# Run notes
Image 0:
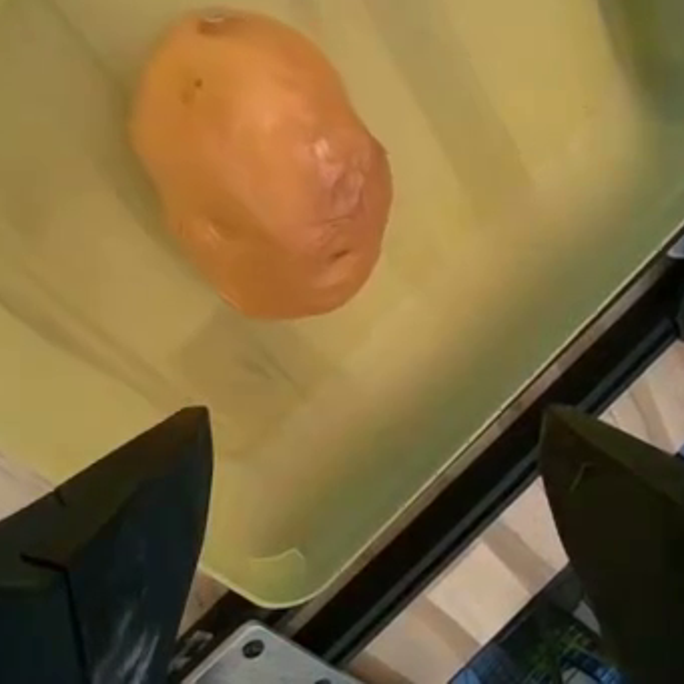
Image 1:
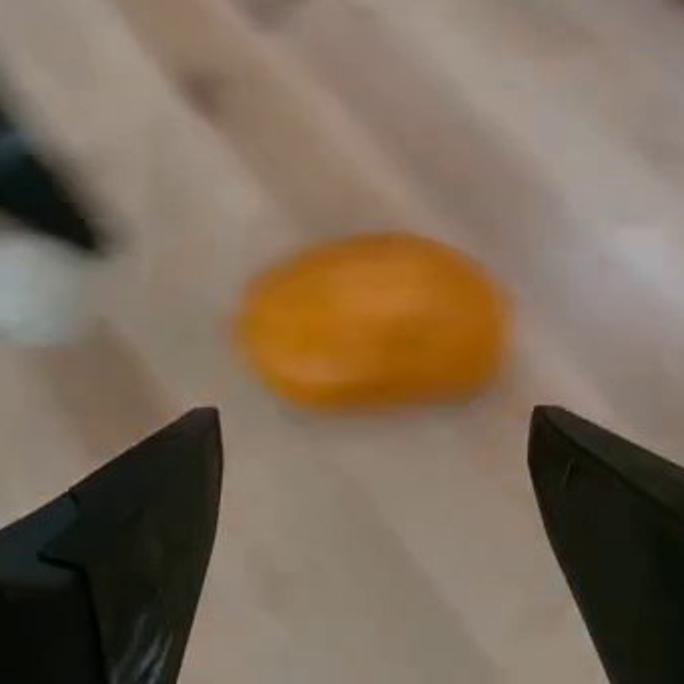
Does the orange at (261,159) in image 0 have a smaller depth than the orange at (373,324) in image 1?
yep
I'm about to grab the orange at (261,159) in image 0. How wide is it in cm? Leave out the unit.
5.7
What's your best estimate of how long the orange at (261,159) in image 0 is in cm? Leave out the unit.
8.5
